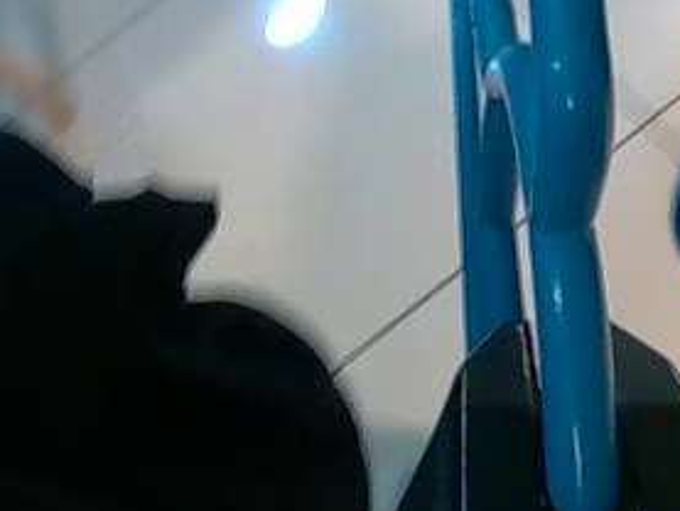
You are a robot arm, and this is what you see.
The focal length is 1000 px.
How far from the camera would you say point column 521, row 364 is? Looks like 83 millimetres.
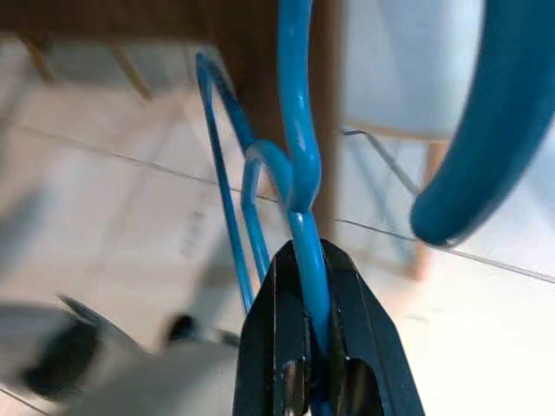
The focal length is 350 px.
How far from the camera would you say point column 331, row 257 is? Looks like 85 millimetres.
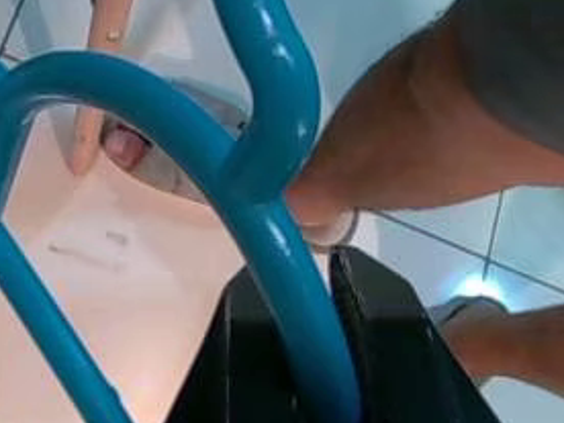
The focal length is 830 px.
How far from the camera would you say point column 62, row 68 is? Looks like 87 millimetres.
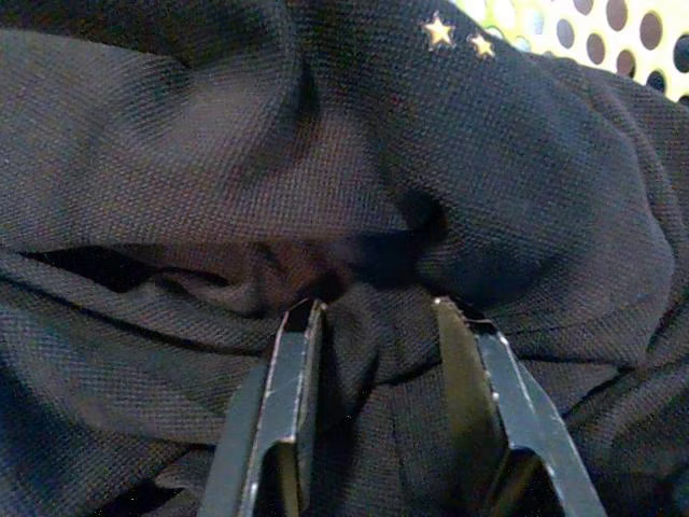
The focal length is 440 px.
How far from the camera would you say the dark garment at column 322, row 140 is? Looks like 74 millimetres.
